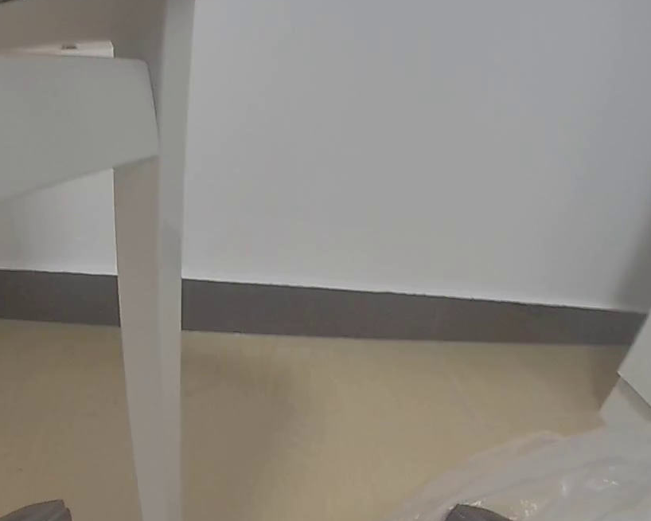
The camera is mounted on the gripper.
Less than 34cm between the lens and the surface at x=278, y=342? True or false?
False
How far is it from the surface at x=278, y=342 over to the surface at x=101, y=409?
299mm
